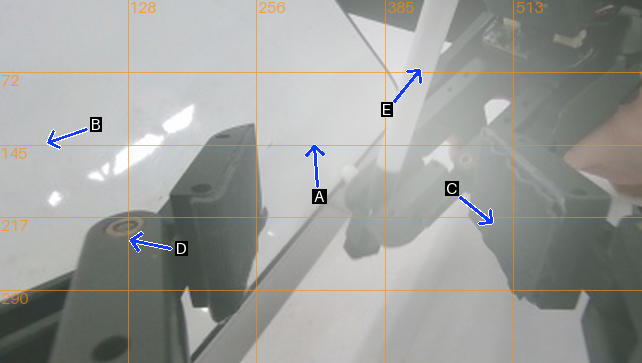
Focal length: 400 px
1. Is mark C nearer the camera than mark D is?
No
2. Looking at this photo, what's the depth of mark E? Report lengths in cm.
13.5 cm
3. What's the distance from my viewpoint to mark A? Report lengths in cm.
26.1 cm
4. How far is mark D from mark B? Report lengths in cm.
13.3 cm
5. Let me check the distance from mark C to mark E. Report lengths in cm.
6.0 cm
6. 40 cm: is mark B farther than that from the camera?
No
